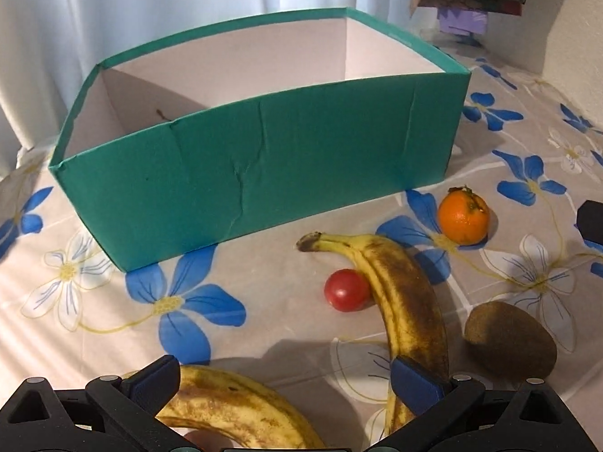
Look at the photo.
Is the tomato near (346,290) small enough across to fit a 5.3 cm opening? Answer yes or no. yes
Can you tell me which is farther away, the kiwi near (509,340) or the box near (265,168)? the box
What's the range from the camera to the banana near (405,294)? 18.2 cm
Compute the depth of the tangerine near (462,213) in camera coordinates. 21.2 cm
